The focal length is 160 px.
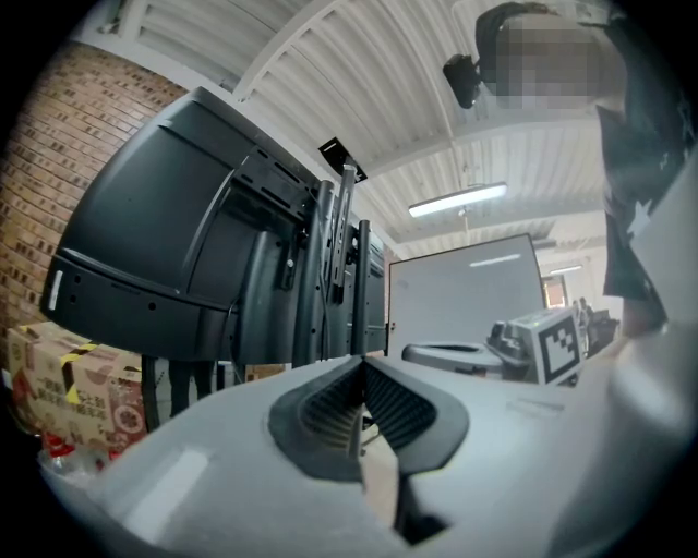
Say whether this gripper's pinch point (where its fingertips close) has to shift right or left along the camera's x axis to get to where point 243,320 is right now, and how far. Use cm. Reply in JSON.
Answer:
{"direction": "left", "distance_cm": 22.7}

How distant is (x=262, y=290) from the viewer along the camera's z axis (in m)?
0.327

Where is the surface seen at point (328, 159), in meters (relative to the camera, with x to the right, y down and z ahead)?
(-0.107, -0.512, 0.631)

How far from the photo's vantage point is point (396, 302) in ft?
4.459

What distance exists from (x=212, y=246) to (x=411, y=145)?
5.963 ft

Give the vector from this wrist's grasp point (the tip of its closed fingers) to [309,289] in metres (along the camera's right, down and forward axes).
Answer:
(-0.097, -0.025, 0.215)

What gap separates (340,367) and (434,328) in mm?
1190

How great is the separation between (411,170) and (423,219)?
0.945 m

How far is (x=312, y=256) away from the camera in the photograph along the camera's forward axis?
0.347 m

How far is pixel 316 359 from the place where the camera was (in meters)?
0.319

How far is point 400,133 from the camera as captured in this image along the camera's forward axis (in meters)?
1.245

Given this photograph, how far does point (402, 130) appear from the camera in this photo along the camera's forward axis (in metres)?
1.208

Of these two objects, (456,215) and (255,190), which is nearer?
(255,190)

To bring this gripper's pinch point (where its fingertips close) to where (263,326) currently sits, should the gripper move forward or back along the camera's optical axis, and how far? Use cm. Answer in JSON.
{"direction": "forward", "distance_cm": 20.3}

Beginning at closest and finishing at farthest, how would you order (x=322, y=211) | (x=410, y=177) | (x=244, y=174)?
(x=244, y=174) < (x=322, y=211) < (x=410, y=177)

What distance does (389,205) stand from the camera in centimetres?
219.6

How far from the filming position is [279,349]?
331mm

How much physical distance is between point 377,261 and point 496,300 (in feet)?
2.710

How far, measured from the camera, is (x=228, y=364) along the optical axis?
0.251 metres

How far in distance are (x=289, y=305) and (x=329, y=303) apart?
14.1 cm

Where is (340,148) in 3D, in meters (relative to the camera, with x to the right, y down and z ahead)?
(-0.051, -0.526, 0.580)

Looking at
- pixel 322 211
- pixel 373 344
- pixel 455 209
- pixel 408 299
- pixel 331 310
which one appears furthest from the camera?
pixel 455 209

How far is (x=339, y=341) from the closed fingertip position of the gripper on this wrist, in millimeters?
423

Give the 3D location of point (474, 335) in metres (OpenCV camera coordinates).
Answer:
(0.774, 0.381, 0.868)

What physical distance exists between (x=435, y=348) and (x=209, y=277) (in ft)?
1.285

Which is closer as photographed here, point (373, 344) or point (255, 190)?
point (255, 190)
